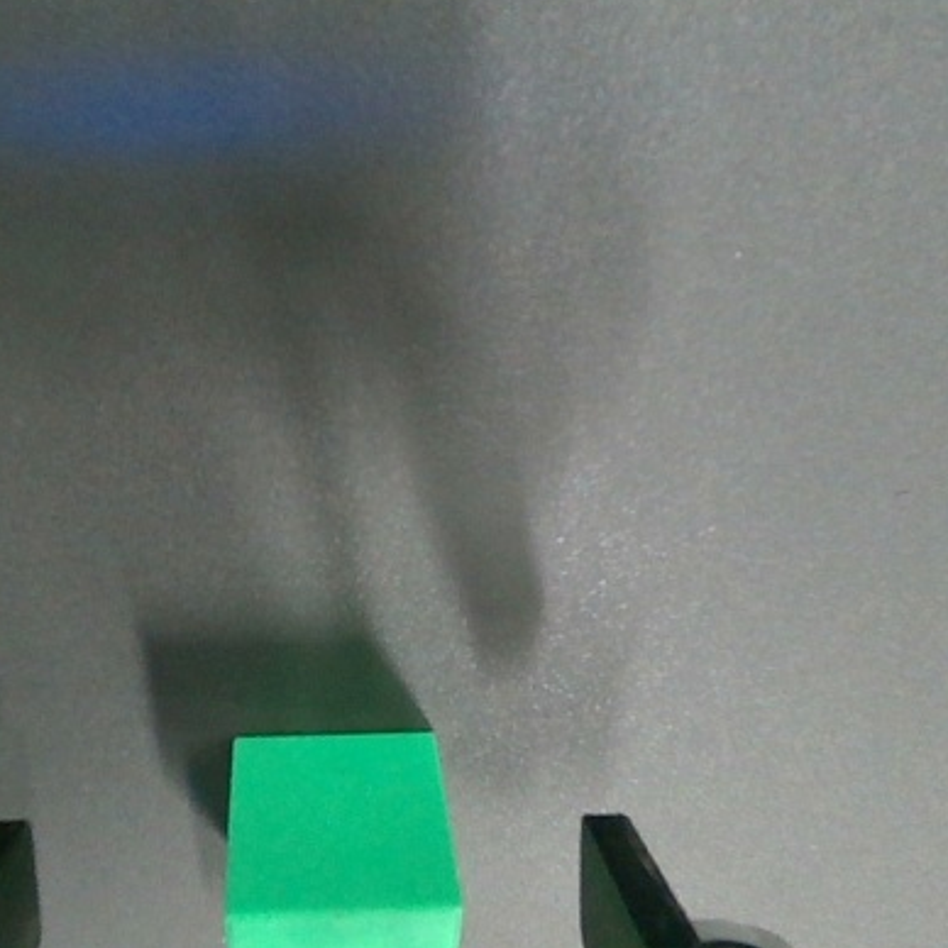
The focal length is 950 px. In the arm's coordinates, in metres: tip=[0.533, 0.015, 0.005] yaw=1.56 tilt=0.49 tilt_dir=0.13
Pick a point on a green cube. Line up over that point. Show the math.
Green cube: at (340, 885)
Spot straight below the gripper: (312, 881)
Offset right in the image ≈ 0.005 m
Offset up in the image ≈ 0.023 m
Image right, in the arm's axes = (cos(yaw), sin(yaw)) = (cos(1.56), sin(1.56)) = (0.011, 1.000)
Image up, in the arm's axes = (-sin(yaw), cos(yaw)) = (-1.000, 0.011)
Move = offset right · image right + offset up · image up = 0.005 · (0.011, 1.000) + 0.023 · (-1.000, 0.011) = (-0.023, 0.005) m
Goal = tip + move = (0.533, 0.015) + (-0.023, 0.005) = (0.510, 0.020) m
Length of the move = √((-0.023)² + 0.005²) = 0.024 m
Lined up before moving (within 0.02 m)? 0.024 ≥ 0.02, so no
